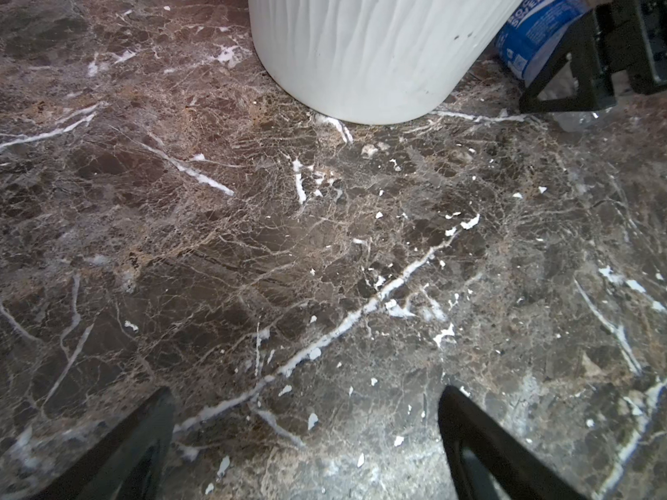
**Camera-to-spot at column 393, row 127 range?**
26.6 centimetres

**What's the 3D distance the spot at column 536, row 408 to the spot at column 230, row 475?**
20.1 centimetres

**Tell me how far it is between the spot at column 427, row 222 and the spot at column 393, row 127.**
9.2 centimetres

**The spot at column 97, row 88 further away than the spot at column 230, row 475? Answer yes or no.**
yes

**Distance from camera: which is greater, the spot at column 473, row 69 or the spot at column 536, row 408?**
the spot at column 473, row 69

**Between the spot at column 473, row 69 and the spot at column 97, row 88, what's the distance?**
36.8 centimetres

**i need the depth for the spot at column 431, row 30**
17.4 centimetres

